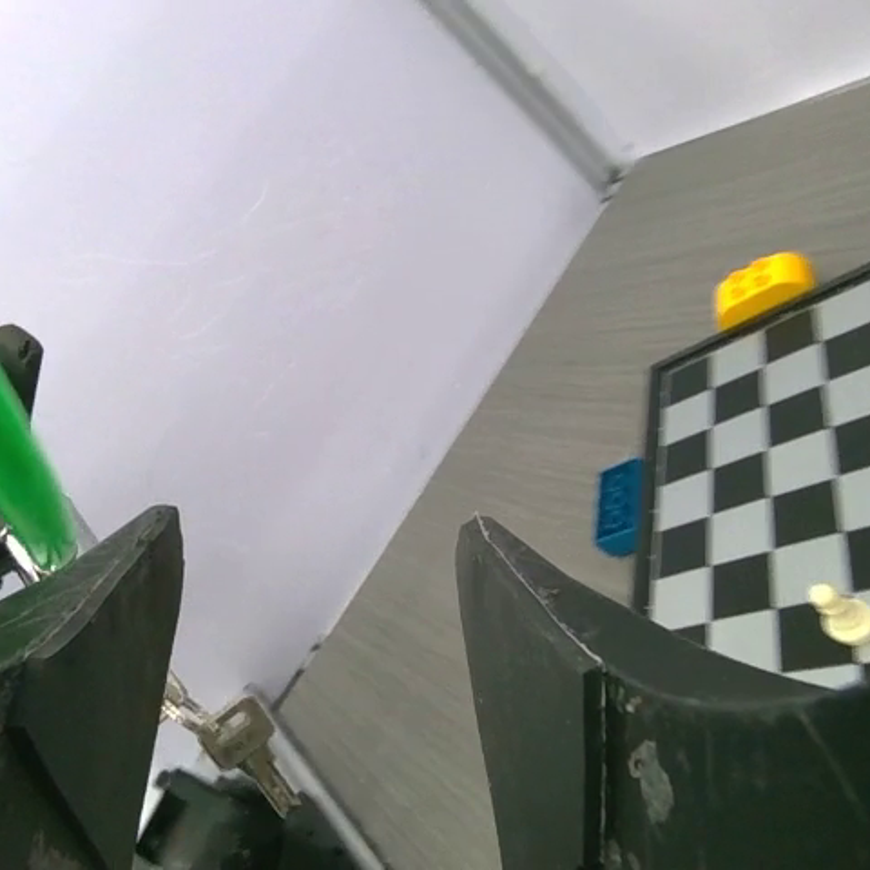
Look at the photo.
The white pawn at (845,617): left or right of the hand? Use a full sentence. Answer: With respect to the fingers, the white pawn at (845,617) is located on the right.
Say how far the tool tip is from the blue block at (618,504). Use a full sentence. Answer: The gap from the gripper tips to the blue block at (618,504) is around 41.9 centimeters.
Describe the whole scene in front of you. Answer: Between and beyond my dark gripper fingers is a grey, wood-grained surface bordered by pale walls. A black-and-white checkered board with a cream-coloured game piece on it sits at the right, with a yellow toy block and a blue toy block beside it. At the lower left there is a metal key, and a bright green object is at the left edge.
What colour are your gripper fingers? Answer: They are dark grey, almost black.
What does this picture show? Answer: It shows a tilted view past dark gripper fingers of a checkered board, two toy blocks and a key in a pale-walled area with a grey wood-grained surface.
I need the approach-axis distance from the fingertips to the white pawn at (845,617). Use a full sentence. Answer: Along where the gripper points, the separation between its tips and the white pawn at (845,617) is 7.6 centimeters.
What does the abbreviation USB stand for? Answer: Universal Serial Bus
